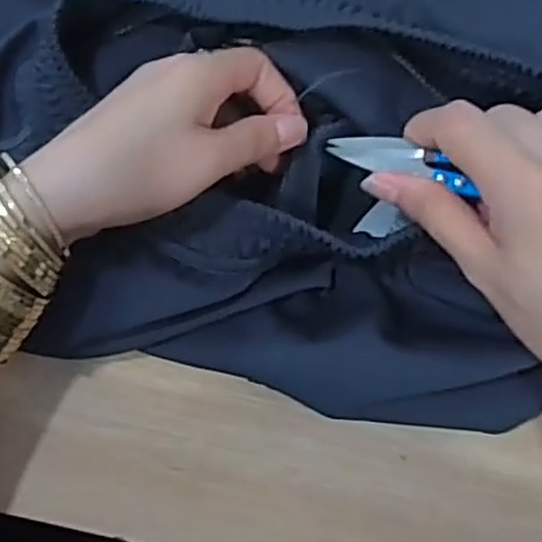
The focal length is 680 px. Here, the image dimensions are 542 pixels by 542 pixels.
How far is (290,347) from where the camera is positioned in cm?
31.3

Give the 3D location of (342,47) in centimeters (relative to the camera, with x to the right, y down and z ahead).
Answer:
(3.1, -10.4, 31.7)

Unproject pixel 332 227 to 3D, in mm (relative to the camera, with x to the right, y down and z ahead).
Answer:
(28, -23, 353)

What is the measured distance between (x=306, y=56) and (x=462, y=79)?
6.9cm

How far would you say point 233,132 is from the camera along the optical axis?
0.278m

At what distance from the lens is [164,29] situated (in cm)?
30.8

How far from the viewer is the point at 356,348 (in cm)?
31.1

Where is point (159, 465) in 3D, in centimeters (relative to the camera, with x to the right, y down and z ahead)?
(-5.6, 9.4, 34.2)

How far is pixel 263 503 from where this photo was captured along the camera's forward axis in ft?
1.138

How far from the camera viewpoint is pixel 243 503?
1.135 ft

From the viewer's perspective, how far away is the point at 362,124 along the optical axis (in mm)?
317

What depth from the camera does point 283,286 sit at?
331 millimetres

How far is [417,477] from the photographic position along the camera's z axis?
0.361m
